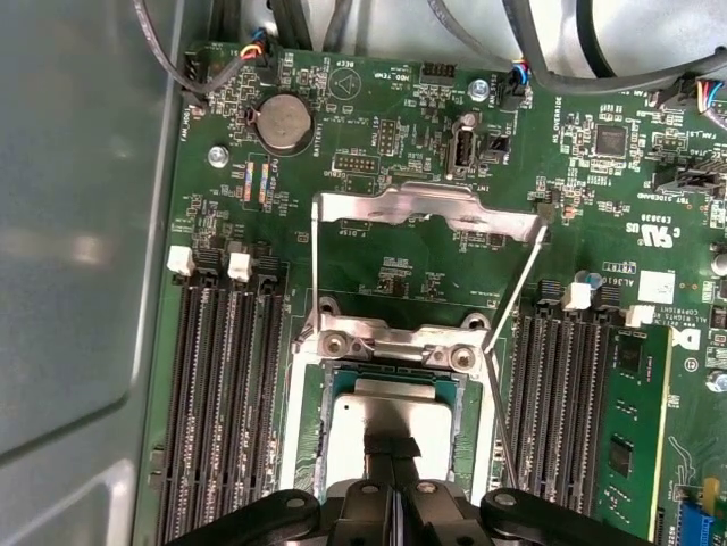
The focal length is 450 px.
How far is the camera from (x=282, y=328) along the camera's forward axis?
166mm

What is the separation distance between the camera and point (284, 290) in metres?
0.17

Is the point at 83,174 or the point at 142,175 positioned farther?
the point at 142,175

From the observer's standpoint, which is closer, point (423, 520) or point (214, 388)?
point (423, 520)

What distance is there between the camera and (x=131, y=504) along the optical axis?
16.6 cm

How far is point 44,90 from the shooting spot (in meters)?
0.10

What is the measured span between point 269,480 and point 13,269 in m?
0.11

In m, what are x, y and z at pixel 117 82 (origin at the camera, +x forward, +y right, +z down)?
(0.132, -0.073, -0.058)

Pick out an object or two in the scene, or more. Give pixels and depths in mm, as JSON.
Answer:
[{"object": "cpu cover", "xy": [425, 207], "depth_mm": 113}]

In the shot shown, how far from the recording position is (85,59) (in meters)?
0.12

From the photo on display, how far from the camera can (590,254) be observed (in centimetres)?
16.7

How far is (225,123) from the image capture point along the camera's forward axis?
169 millimetres

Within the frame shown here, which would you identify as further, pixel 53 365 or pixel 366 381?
pixel 366 381

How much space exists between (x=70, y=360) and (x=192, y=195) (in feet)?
0.24

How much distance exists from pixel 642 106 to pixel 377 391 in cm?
14.6

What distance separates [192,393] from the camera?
6.44 inches

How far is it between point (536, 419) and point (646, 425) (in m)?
0.04

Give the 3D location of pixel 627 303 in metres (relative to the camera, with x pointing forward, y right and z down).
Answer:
(0.167, 0.099, 0.009)
